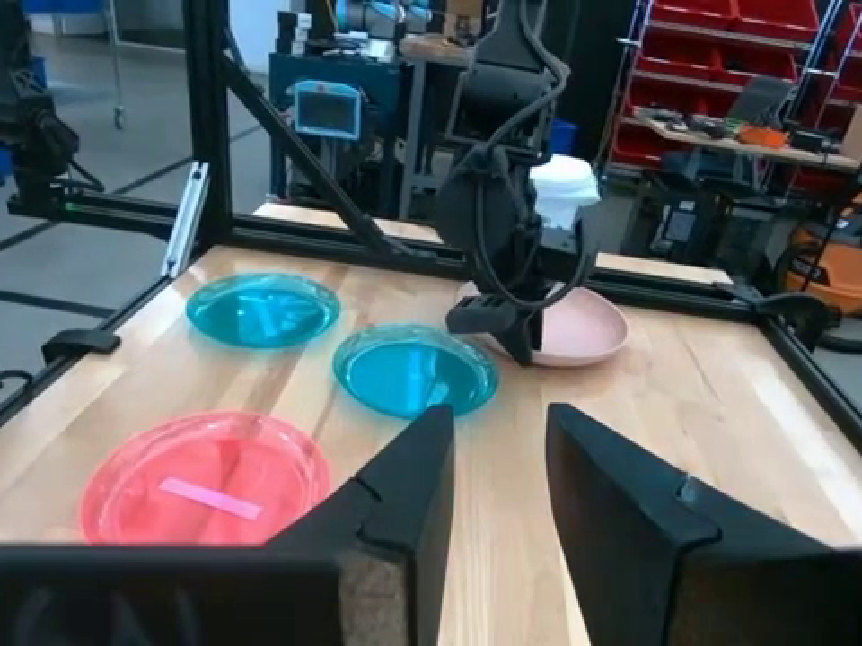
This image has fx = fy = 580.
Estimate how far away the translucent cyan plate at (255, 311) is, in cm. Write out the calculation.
Physical size ≈ 15.1 cm
Edge pixels: (187, 310), (338, 310)
Apparent size = 338 - 187 = 151 px
Depth = focal length * physical size / apparent size = 580 * 15.1 / 151 = 58.0 cm
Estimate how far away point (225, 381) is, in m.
0.504
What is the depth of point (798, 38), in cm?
346.7
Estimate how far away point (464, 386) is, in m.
0.540
